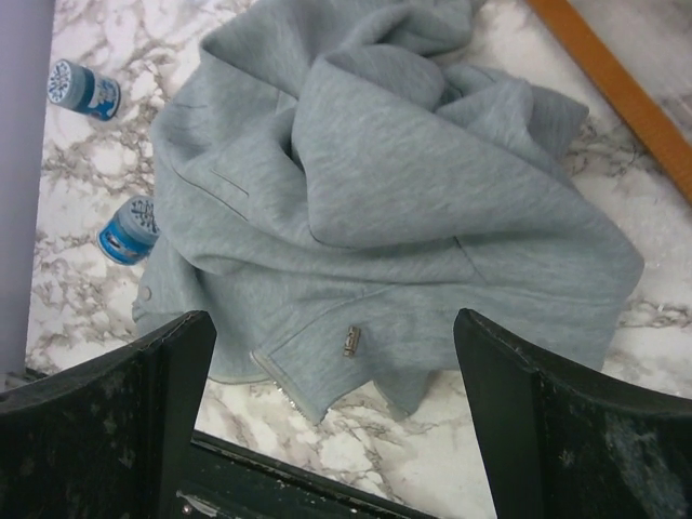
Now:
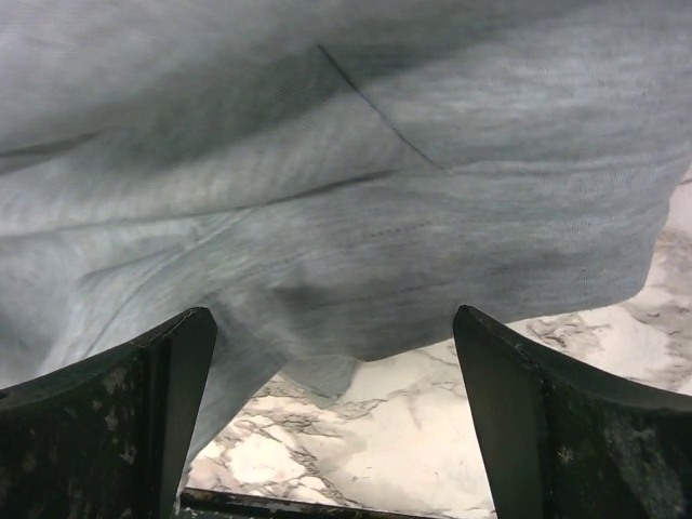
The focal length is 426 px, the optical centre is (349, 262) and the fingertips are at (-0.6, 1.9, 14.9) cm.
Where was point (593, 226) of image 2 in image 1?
[565, 331]
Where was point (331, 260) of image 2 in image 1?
[431, 317]
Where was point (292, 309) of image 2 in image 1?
[404, 339]
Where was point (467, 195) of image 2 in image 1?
[502, 300]
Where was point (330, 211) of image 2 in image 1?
[436, 294]
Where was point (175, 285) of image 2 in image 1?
[349, 313]
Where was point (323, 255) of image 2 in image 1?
[427, 314]
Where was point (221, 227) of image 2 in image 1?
[377, 291]
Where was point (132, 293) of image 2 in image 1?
[325, 312]
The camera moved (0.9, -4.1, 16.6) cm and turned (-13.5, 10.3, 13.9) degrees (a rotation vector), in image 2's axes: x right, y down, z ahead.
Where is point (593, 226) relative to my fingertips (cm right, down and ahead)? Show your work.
Match in image 1: (565, 331)
Lens distortion: small
Corrected for the turn = (565, 331) rotated by (13.5, -10.3, -13.9) degrees = (474, 188)
Shift in x = 474 − 593 = -119 px
Pixels from centre = 474 − 349 = 125 px
Depth = (focal length × move right − pixels from centre × move ahead) ÷ shift = (426 × 0.9 − 125 × 16.6) ÷ (-119) = (383.4 − 2075) ÷ (-119) = -1691.6 ÷ (-119) = 14.2 cm
Right of the camera = (x − centre x) × depth ÷ focal length = (593 − 349) × 14.2 ÷ 426 = 8.1 cm
Down from the camera = (y − centre y) × depth ÷ focal length = (226 − 262) × 14.2 ÷ 426 = -1.2 cm
From the fingertips = (right, down, depth) − fingertips = (8.1, -1.2, 14.2) − (-0.6, 1.9, 14.9) = (8.7, -3.1, -0.7) cm
Between the fingers? no
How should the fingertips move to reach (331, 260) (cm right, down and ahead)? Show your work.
Match in image 1: (431, 317)
Lens distortion: small
Corrected for the turn = (431, 317) rotated by (13.5, -10.3, -13.9) degrees = (352, 205)
Shift in y = 205 − 260 = -55 px
Pixels from centre = 205 − 262 = -57 px
Depth = (focal length × move down − pixels from centre × move ahead) ÷ shift = (426 × (-4.1) − (-57) × 16.6) ÷ (-55) = (-1746.6 − (-946.2)) ÷ (-55) = -800.4 ÷ (-55) = 14.6 cm
Right of the camera = (x − centre x) × depth ÷ focal length = (331 − 349) × 14.6 ÷ 426 = -0.6 cm
Down from the camera = (y − centre y) × depth ÷ focal length = (260 − 262) × 14.6 ÷ 426 = -0.1 cm
From the fingertips = (right, down, depth) − fingertips = (-0.6, -0.1, 14.6) − (-0.6, 1.9, 14.9) = (0.0, -2.0, -0.3) cm
Between the fingers? maybe
